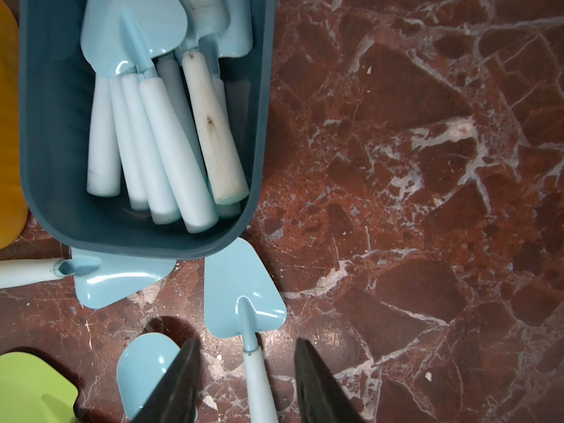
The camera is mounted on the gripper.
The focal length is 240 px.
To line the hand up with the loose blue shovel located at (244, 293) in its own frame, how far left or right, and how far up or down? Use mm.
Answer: left 3 millimetres, down 69 millimetres
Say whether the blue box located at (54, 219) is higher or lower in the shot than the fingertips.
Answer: higher
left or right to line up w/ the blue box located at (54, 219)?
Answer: left
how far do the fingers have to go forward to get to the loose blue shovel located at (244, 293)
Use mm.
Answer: 99 millimetres
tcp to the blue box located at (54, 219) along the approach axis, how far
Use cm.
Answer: 8.5 centimetres
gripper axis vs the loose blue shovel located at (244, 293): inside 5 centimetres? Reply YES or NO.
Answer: NO
